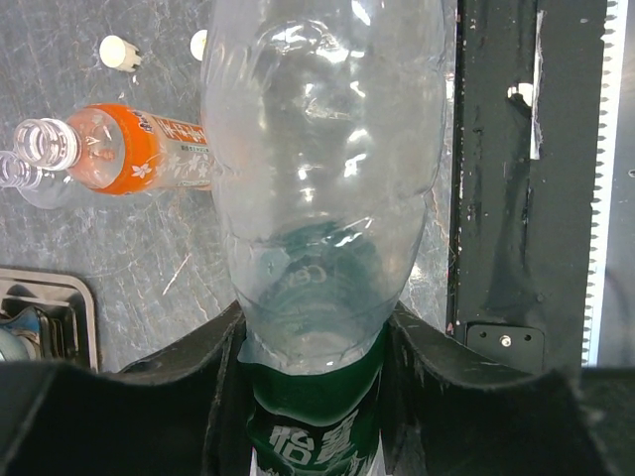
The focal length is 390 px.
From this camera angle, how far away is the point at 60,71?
467 millimetres

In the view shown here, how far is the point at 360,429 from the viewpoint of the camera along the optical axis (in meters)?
0.099

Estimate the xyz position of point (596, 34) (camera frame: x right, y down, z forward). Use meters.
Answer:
(0.231, -0.174, 0.326)

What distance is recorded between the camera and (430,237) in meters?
0.387

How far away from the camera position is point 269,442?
0.096 meters

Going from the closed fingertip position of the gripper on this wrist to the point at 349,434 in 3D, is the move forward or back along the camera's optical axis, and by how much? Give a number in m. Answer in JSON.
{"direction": "back", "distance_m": 0.053}

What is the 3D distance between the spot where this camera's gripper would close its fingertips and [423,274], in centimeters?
26.6

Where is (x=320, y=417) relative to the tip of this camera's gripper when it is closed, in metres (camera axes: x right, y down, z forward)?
(0.001, 0.023, -0.059)

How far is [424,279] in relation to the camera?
39.5 centimetres

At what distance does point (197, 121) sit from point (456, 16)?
283 millimetres

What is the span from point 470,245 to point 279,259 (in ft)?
1.096

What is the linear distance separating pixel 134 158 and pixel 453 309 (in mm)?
316

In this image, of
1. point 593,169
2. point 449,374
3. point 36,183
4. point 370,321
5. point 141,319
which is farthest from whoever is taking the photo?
point 141,319

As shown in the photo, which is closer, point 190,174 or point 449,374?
point 449,374

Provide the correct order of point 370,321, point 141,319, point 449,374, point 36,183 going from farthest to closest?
point 141,319 > point 36,183 > point 370,321 > point 449,374

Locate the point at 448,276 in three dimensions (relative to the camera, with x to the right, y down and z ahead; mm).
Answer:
(125, 37, 388)

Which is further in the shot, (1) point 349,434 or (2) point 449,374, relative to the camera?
(1) point 349,434

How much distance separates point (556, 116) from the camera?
13.47 inches

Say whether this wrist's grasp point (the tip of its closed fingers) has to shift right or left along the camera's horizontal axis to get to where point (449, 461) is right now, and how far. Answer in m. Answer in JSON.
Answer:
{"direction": "right", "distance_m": 0.022}

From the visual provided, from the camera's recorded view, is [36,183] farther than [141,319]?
No

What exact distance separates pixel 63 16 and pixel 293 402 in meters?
0.561

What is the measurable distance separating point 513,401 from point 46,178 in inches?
14.53

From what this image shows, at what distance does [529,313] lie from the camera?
1.218 ft

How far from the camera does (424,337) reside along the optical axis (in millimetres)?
91

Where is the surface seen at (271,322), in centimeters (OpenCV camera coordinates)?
(-1.1, 1.8, 8.5)

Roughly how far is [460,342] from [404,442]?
13.37 inches

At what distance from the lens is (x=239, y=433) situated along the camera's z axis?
89 mm
